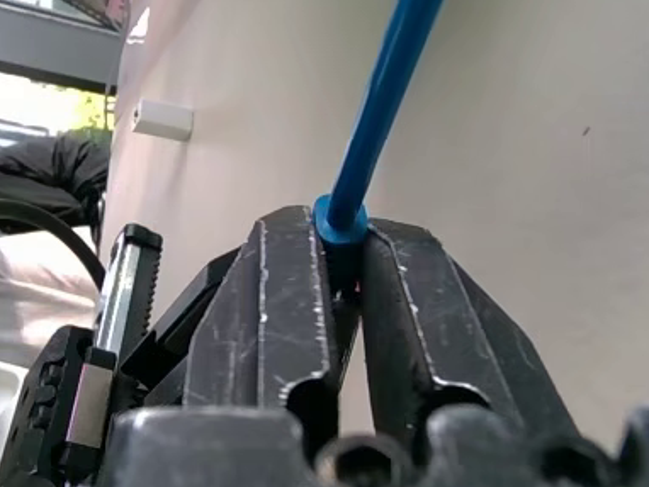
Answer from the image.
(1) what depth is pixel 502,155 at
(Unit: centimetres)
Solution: 16.4 centimetres
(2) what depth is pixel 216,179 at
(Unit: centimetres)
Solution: 38.4 centimetres
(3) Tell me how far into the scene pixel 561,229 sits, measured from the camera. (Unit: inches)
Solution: 5.7 inches
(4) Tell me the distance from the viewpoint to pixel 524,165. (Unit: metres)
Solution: 0.157 metres
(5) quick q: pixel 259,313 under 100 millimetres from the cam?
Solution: yes
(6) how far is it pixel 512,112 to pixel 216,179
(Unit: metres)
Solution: 0.246 metres
